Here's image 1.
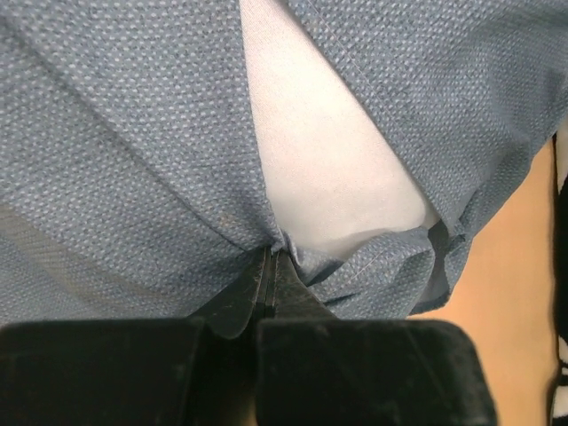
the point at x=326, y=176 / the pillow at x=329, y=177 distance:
2 millimetres
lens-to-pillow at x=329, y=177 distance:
145 millimetres
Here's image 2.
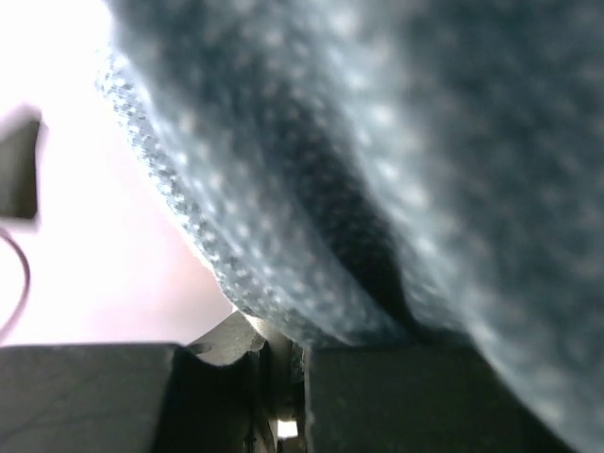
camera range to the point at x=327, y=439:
31 millimetres
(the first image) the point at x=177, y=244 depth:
142 millimetres
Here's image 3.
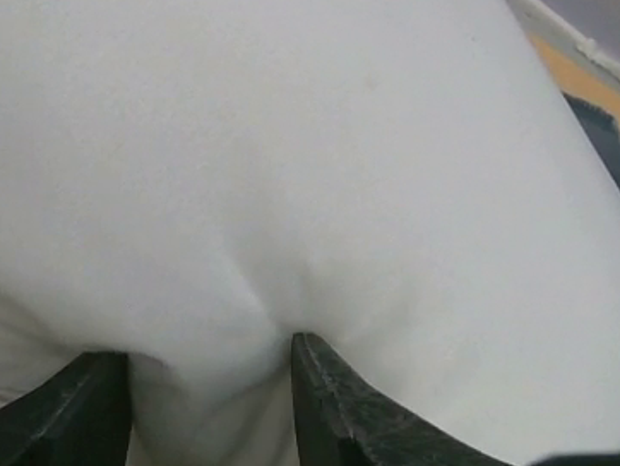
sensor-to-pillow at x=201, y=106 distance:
155 millimetres
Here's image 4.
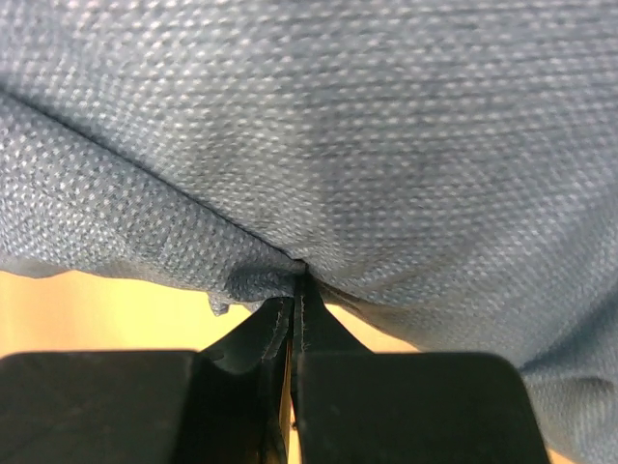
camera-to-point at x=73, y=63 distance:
82 millimetres
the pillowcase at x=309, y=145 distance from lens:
84 millimetres
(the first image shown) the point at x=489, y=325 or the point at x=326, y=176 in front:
the point at x=326, y=176
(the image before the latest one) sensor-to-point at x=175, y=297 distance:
149 millimetres
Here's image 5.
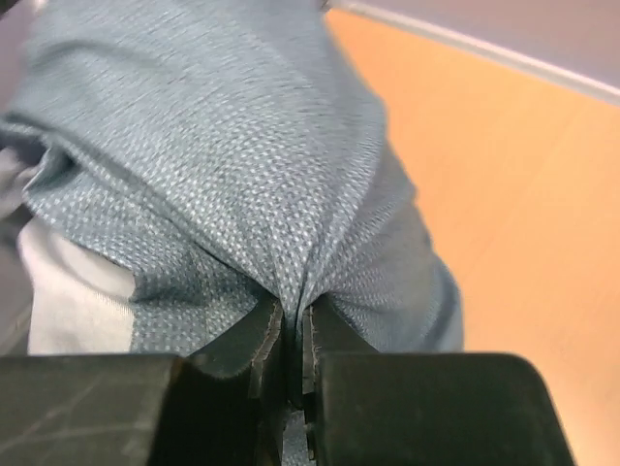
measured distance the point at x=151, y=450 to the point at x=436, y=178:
586 millimetres
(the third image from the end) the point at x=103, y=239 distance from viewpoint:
144 millimetres
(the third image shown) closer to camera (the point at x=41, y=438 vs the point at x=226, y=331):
the point at x=41, y=438
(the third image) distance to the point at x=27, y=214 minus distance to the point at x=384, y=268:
-35 millimetres
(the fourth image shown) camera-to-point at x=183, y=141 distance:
87 millimetres
